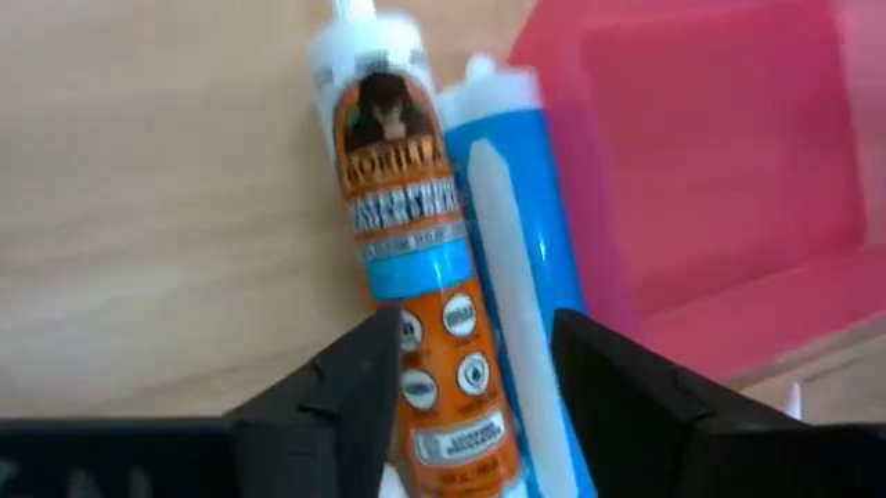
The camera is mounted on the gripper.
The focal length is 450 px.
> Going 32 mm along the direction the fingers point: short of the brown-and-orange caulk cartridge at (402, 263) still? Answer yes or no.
Yes
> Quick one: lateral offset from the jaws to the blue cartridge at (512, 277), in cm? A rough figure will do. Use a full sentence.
The off-center distance of the blue cartridge at (512, 277) from the gripper centerline is 2 cm right.
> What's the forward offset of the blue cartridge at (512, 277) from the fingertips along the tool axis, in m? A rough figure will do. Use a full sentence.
The blue cartridge at (512, 277) lies ahead of the gripper tips, along the gripper axis, by 0.08 m.
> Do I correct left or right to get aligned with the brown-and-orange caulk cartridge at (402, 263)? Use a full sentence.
The lateral correction needed for the brown-and-orange caulk cartridge at (402, 263) is to the left.
